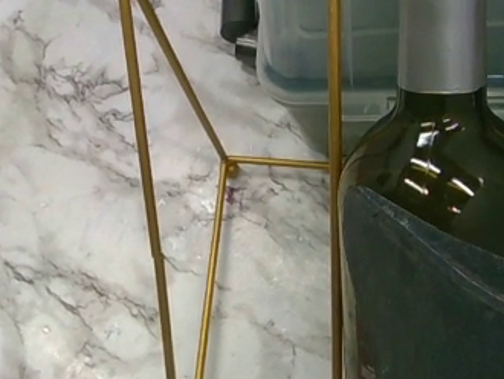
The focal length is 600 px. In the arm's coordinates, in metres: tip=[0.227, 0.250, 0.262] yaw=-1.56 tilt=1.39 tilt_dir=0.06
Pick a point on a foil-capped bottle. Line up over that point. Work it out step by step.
Foil-capped bottle: at (443, 138)
Where the gripper would land: (288, 353)
Offset right in the image ≈ 0.078 m
Offset up in the image ≈ 0.037 m
Image right, in the arm's axes = (cos(yaw), sin(yaw)) = (cos(-1.56), sin(-1.56)) = (0.011, -1.000)
Image up, in the arm's axes = (-sin(yaw), cos(yaw)) = (1.000, 0.011)
Move = offset right × image right + offset up × image up = 0.078 × (0.011, -1.000) + 0.037 × (1.000, 0.011) = (0.038, -0.078) m
Target = tip + move = (0.227, 0.250) + (0.038, -0.078) = (0.265, 0.172) m
Distance to move = √(0.038² + (-0.078)²) = 0.087 m
Lined up before the move (within 0.02 m)? 0.087 ≥ 0.02, so no
